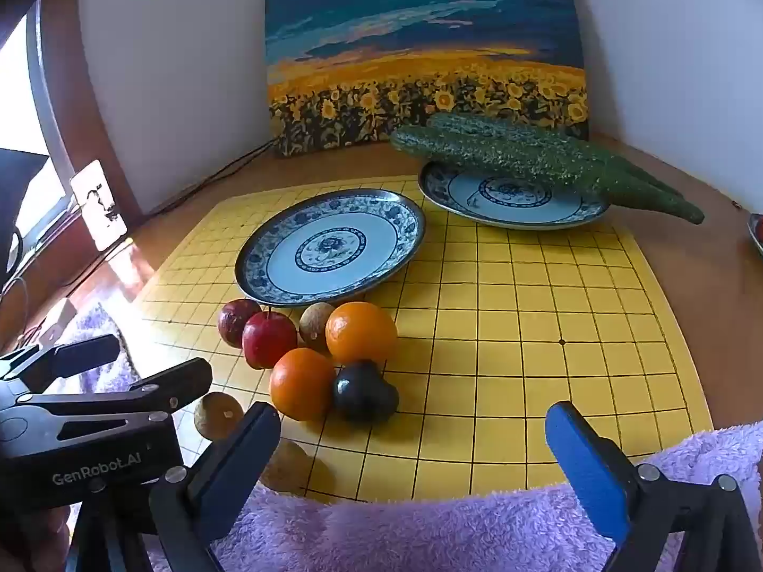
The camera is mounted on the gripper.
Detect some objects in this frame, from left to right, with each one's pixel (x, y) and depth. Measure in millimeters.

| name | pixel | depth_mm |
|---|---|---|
| red apple | [233, 318] | 166 |
| red apple | [267, 336] | 153 |
| brown kiwi | [287, 470] | 115 |
| orange fruit | [300, 383] | 134 |
| brown kiwi | [312, 322] | 167 |
| blue white plate | [341, 244] | 242 |
| orange fruit | [355, 331] | 148 |
| green cucumber | [469, 124] | 290 |
| yellow go board | [497, 327] | 177 |
| blue white plate | [509, 203] | 258 |
| green cucumber | [598, 180] | 207 |

